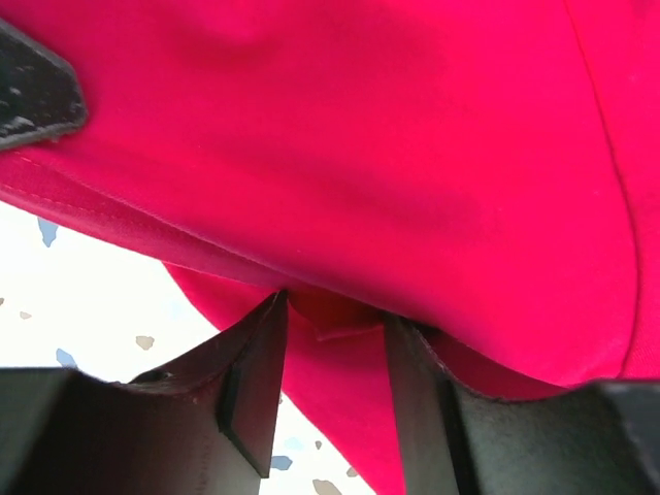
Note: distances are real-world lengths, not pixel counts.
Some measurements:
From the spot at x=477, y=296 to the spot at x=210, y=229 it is 8.4 centimeters.
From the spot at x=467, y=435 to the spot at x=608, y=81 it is 11.3 centimeters.
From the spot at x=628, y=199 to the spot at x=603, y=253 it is 1.8 centimeters.
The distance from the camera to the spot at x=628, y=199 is 12.1 centimeters.
